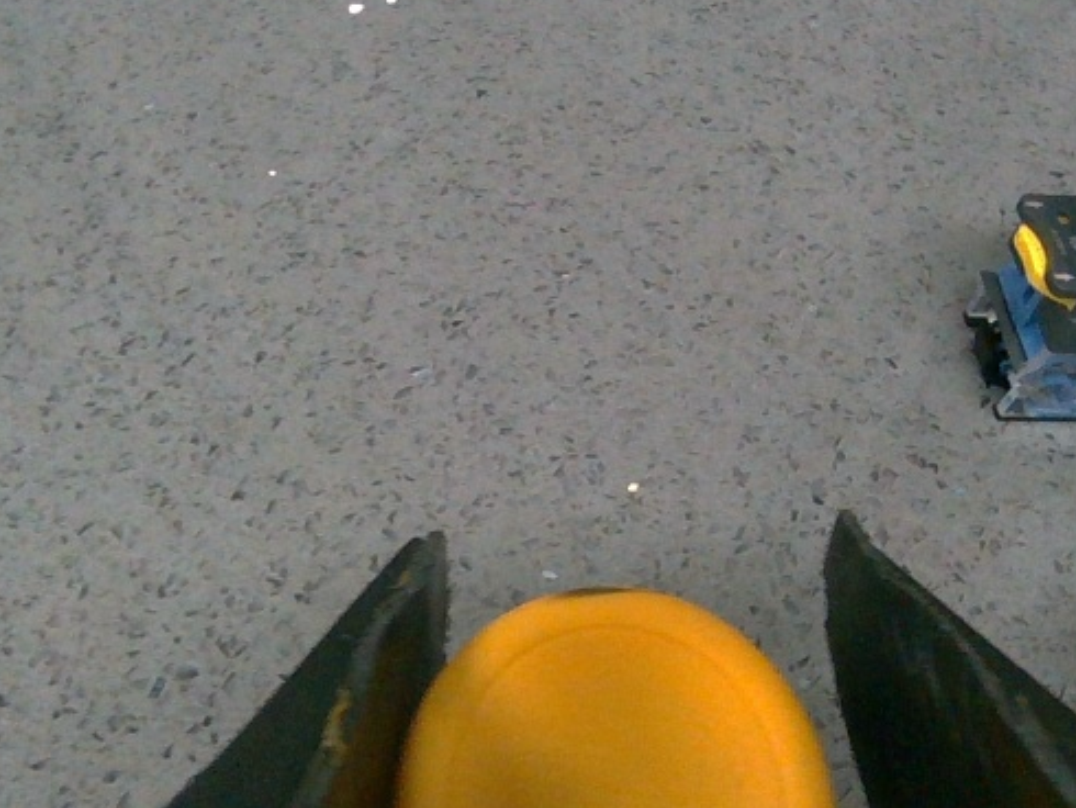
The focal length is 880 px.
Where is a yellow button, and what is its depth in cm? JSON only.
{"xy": [609, 738], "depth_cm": 7.6}
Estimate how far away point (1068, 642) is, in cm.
15.8
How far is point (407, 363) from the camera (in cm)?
19.7
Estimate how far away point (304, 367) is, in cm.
19.7
